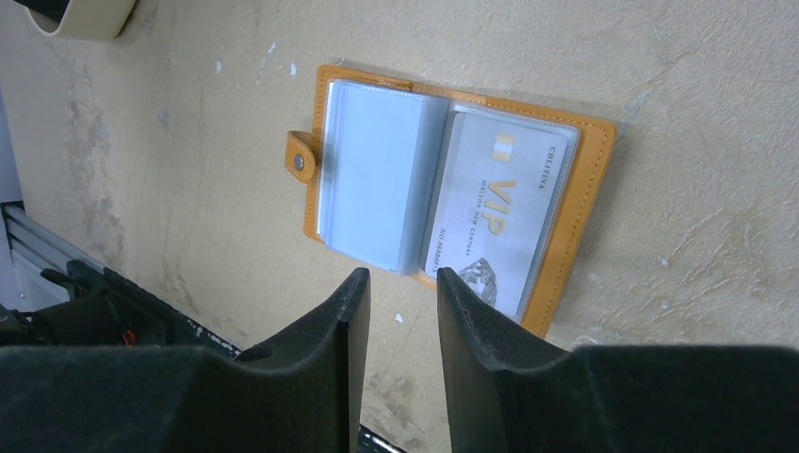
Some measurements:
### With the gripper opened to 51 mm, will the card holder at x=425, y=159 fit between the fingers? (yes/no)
no

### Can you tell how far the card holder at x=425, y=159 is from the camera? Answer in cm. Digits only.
20

